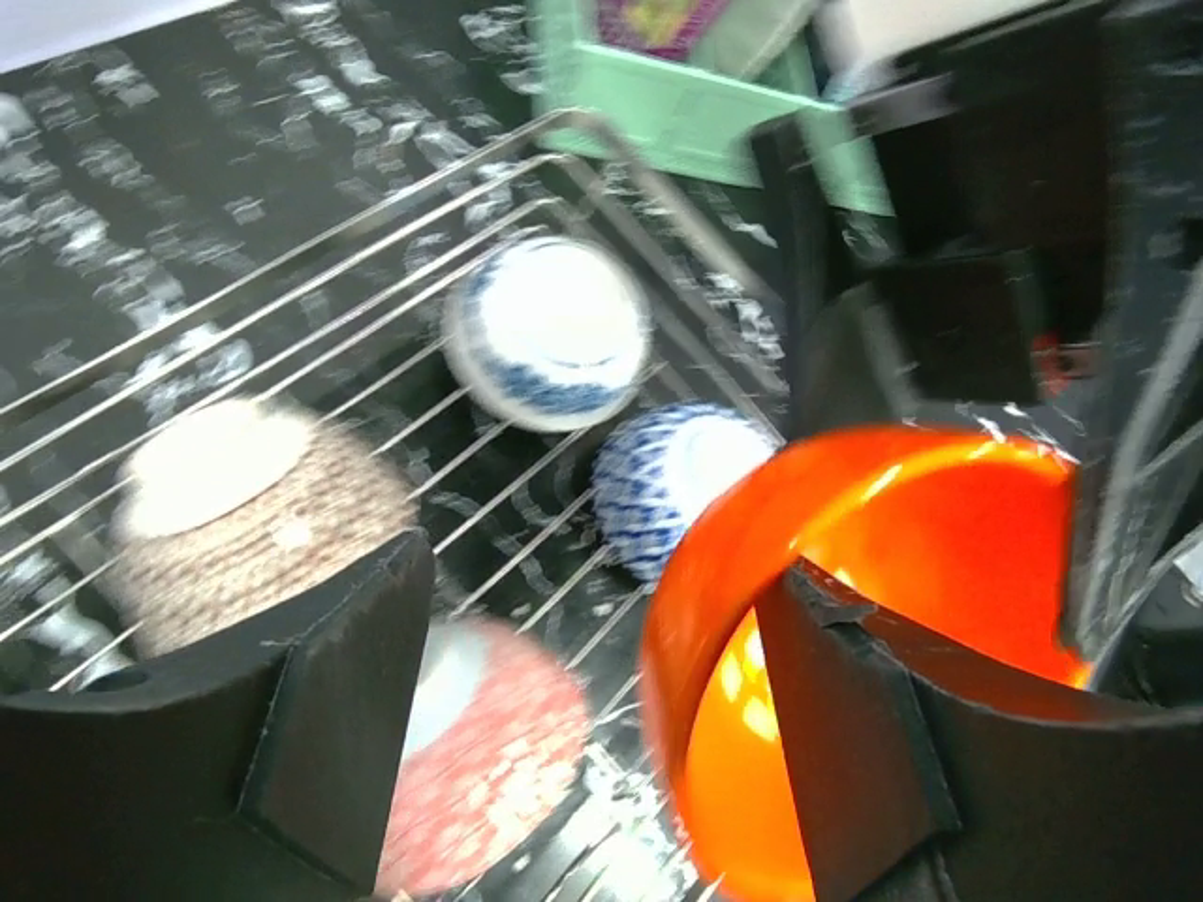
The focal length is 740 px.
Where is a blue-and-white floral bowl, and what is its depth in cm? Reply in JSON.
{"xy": [549, 324], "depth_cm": 38.1}
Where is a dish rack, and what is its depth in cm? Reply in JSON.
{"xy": [502, 493], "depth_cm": 42.4}
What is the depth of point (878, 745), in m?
0.09
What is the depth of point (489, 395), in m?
0.40
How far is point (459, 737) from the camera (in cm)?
26.1
